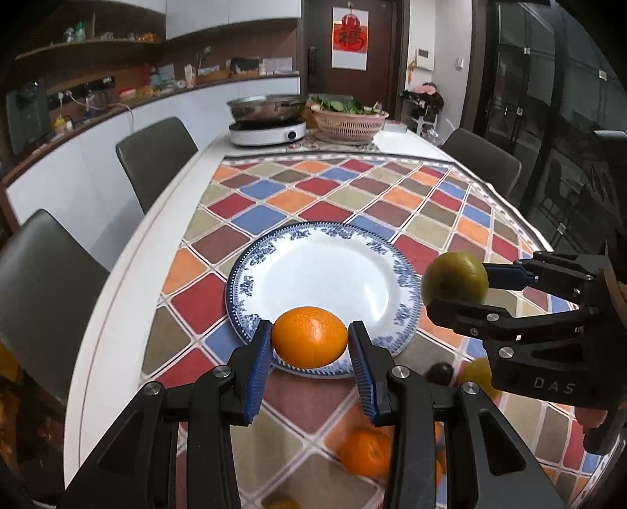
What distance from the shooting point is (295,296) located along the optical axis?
0.851 ft

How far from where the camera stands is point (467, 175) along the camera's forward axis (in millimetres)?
577

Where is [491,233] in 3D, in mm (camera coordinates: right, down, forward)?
(349, -63, 366)

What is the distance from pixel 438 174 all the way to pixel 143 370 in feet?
2.384

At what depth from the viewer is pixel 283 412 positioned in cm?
17.5

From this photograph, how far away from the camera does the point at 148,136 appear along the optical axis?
1.889ft

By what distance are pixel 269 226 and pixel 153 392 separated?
0.313 m

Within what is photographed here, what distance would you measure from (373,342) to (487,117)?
1998 millimetres

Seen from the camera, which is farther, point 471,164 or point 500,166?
point 471,164

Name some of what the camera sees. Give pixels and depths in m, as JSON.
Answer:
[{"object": "checked tablecloth", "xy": [274, 204], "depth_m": 0.403}, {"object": "green citrus fruit", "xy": [455, 277], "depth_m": 0.126}, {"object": "mandarin", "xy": [366, 452], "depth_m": 0.125}, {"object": "blue-patterned plate", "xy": [321, 274], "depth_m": 0.283}, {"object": "dark round fruit", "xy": [439, 372], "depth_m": 0.175}]

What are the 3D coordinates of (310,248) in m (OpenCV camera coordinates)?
(0.000, -0.023, 0.313)

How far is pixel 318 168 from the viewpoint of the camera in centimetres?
52.0

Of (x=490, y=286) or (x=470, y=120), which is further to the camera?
(x=470, y=120)

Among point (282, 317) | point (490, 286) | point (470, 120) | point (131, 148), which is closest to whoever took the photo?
point (282, 317)

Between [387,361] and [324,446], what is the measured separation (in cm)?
12.8

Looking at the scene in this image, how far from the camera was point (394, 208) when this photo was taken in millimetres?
402

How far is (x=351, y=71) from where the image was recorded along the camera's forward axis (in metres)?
1.666

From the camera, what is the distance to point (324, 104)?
0.675 m
